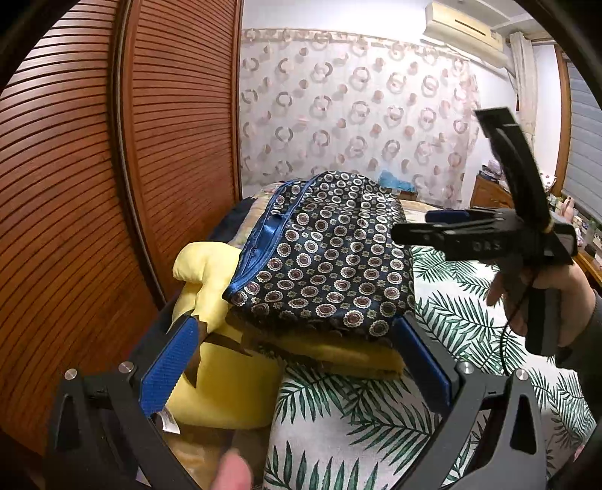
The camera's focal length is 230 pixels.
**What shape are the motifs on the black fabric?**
The motifs on the black fabric are round.

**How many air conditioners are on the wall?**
Just one

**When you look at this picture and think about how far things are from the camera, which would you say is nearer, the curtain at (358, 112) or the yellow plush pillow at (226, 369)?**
the yellow plush pillow

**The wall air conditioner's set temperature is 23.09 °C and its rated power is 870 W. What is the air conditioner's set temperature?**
The air conditioner is set to 23.09 °C.

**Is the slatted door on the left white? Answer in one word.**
No

